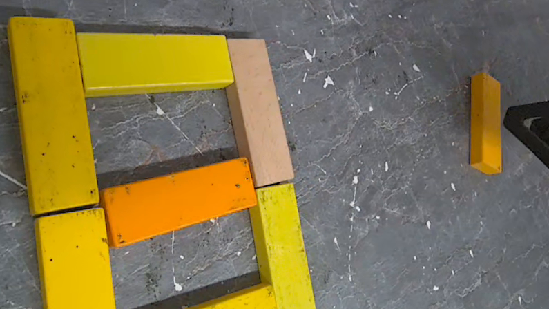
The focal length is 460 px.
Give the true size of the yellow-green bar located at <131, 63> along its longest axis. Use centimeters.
~8.5 cm.

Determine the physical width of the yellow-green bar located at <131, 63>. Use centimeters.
~3.1 cm.

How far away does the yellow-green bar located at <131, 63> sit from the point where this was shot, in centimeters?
~25.1 cm.

